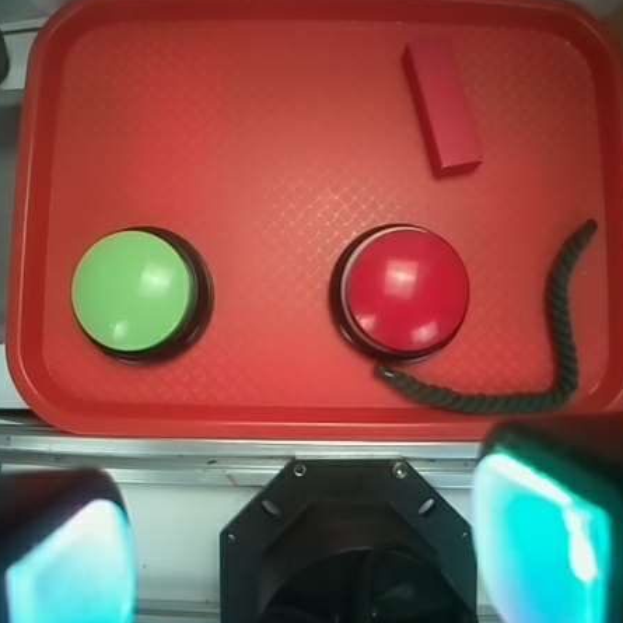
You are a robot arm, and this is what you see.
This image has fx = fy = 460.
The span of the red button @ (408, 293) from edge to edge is 8 cm.
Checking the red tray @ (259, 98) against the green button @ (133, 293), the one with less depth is the green button.
